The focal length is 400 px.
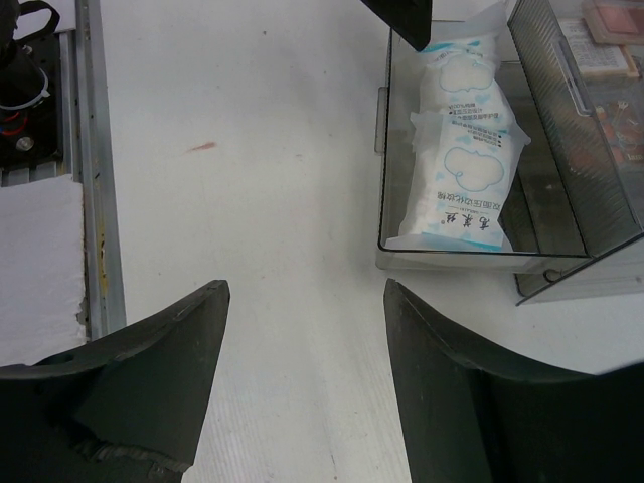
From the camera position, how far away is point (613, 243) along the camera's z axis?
0.245 m

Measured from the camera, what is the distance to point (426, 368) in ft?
0.312

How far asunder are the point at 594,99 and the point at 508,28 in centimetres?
11.4

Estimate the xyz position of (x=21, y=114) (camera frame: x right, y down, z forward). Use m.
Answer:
(-0.352, -0.156, 0.456)

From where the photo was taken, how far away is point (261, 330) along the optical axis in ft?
1.196

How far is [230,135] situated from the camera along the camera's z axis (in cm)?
45.1

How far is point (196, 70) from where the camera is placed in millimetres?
490

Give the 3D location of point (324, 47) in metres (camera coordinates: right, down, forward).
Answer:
(0.003, -0.256, 0.502)

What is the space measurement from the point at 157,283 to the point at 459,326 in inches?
13.55

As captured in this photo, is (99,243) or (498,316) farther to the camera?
(99,243)

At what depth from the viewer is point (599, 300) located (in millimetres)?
371

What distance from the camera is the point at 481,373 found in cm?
6.6

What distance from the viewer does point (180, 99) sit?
0.473 m

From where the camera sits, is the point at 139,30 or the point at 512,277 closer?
the point at 512,277

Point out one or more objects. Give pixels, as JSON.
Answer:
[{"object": "drawer", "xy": [543, 206]}]

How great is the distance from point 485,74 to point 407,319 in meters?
0.305

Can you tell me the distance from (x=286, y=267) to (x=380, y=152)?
168 mm

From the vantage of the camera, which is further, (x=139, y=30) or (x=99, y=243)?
(x=139, y=30)
